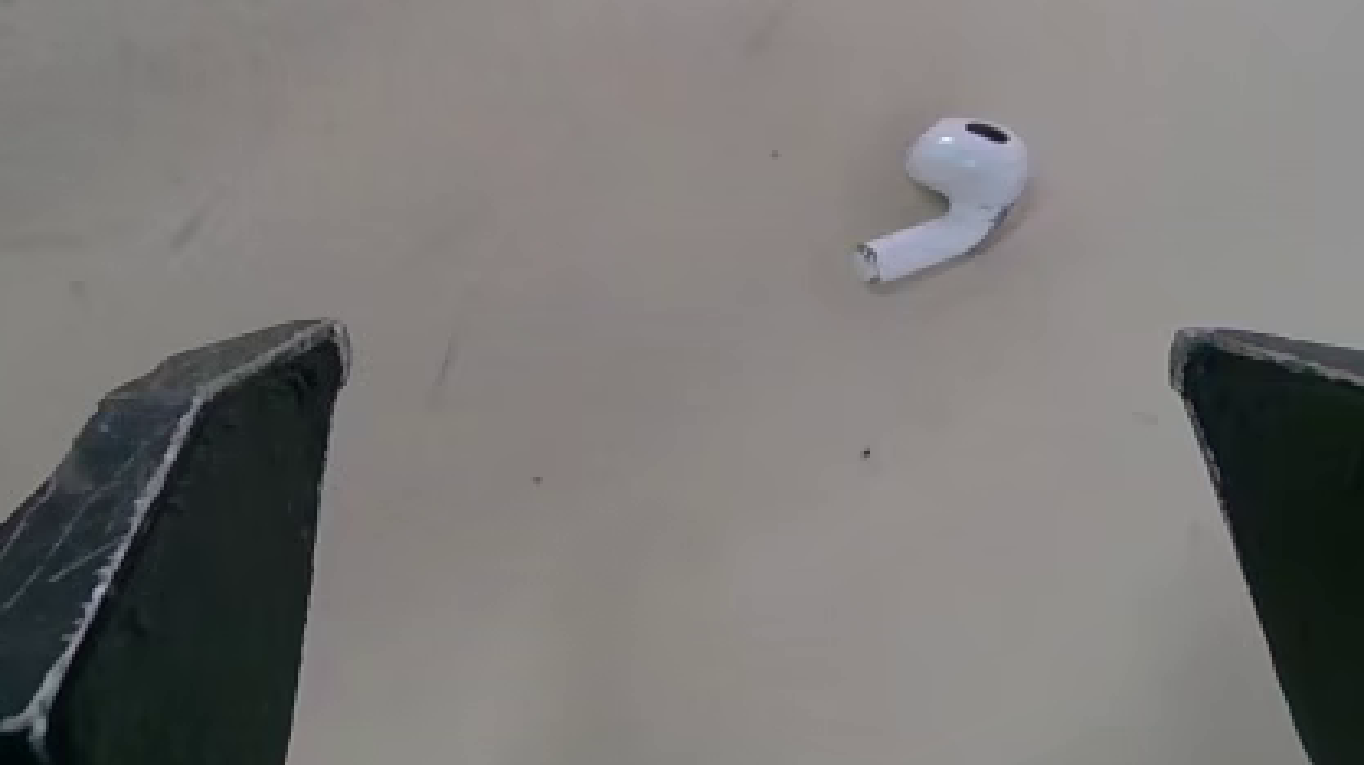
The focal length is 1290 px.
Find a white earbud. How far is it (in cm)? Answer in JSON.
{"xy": [966, 161], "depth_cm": 17.7}
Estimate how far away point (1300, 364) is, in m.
0.08
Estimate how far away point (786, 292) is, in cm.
17.1
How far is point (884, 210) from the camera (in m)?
0.18
